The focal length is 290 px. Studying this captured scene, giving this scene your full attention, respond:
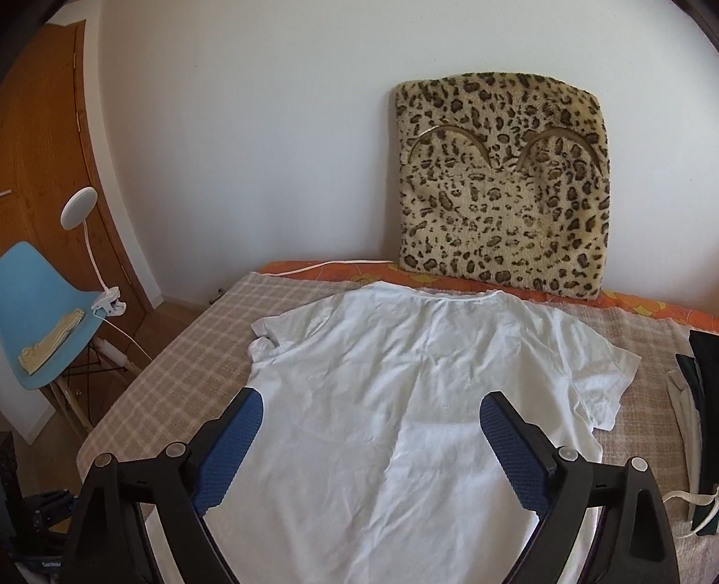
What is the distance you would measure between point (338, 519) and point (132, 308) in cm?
162.6

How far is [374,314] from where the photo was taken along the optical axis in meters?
0.40

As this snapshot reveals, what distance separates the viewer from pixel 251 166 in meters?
0.68

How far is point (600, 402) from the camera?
0.21m

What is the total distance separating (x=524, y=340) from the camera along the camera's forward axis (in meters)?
0.32

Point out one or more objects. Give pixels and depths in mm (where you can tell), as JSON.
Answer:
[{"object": "leopard-print cushion", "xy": [503, 179], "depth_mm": 395}, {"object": "white clip lamp", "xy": [78, 208]}, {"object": "blue chair", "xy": [40, 311]}]

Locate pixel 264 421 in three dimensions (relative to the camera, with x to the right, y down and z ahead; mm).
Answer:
(-102, 135, 275)

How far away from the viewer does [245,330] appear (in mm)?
441

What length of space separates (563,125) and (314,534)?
0.57 meters

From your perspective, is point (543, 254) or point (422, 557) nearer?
point (422, 557)

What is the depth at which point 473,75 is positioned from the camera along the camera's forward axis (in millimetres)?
349

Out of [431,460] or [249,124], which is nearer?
[431,460]

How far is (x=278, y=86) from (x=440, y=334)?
63.1cm

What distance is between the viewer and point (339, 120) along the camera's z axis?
1.726 feet

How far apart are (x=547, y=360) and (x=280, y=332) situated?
346 millimetres

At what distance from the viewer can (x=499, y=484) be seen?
0.18 meters

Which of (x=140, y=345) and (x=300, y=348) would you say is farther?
(x=140, y=345)

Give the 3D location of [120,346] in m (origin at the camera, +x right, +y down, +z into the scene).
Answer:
(-1.224, 0.252, 1.097)
